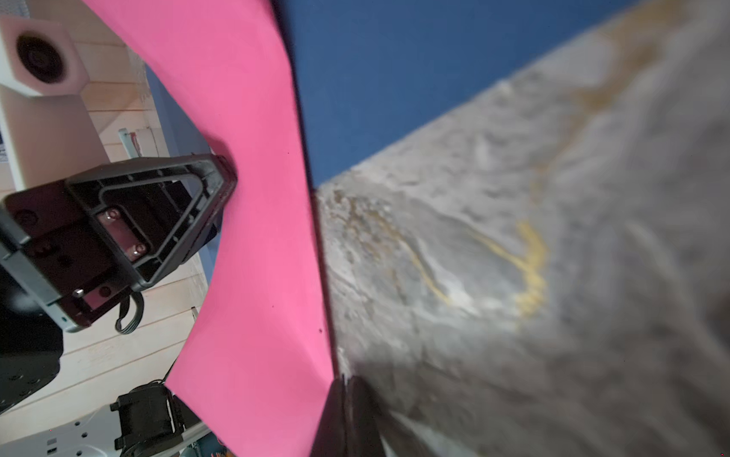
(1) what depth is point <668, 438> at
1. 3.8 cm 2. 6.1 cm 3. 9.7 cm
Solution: 1.
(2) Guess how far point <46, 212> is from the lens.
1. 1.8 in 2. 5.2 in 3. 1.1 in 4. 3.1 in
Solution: 2.
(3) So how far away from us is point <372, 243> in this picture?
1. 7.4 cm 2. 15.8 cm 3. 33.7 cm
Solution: 1.
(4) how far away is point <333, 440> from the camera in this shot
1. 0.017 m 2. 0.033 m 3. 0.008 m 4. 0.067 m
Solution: 4.
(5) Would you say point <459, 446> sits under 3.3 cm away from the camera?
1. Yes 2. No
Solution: 2.
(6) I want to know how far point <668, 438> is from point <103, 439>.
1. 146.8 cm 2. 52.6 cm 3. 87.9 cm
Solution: 2.
